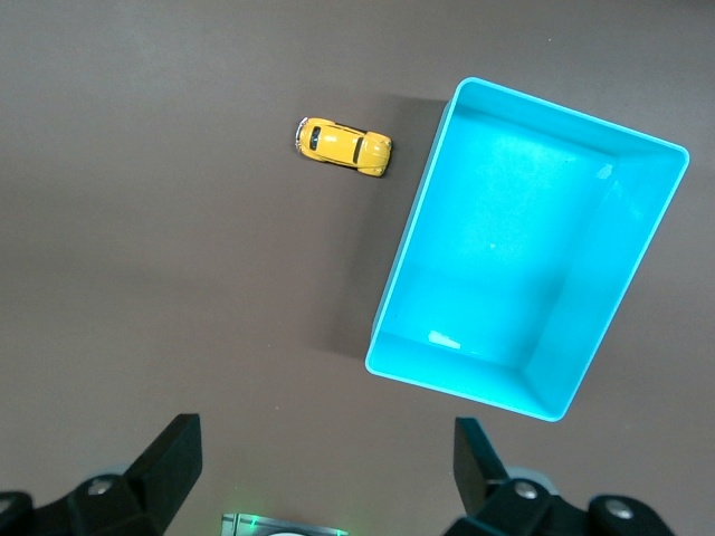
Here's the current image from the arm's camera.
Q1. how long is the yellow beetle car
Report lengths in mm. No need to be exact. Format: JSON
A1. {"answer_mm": 111}

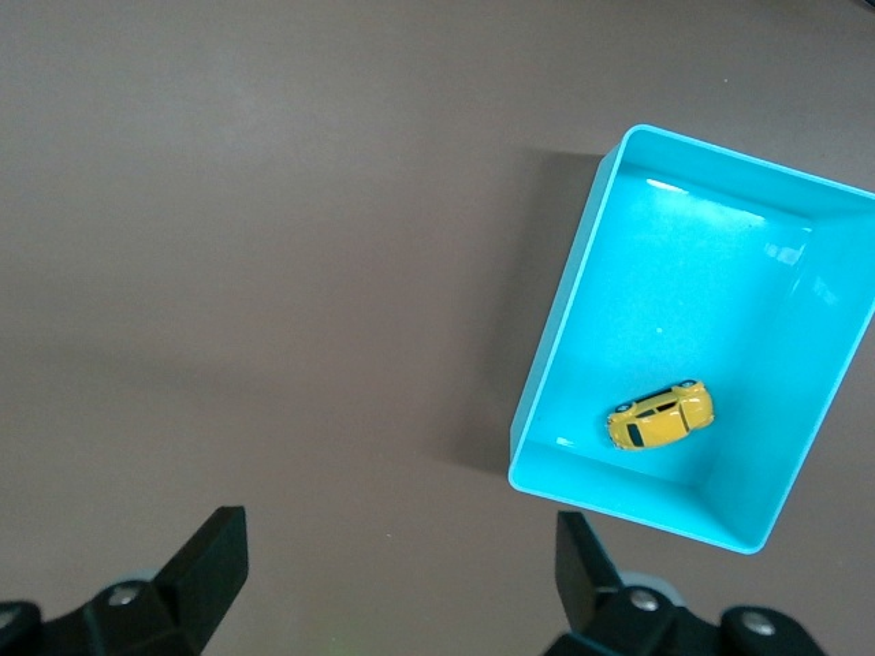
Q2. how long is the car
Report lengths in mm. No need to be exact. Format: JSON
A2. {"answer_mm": 105}

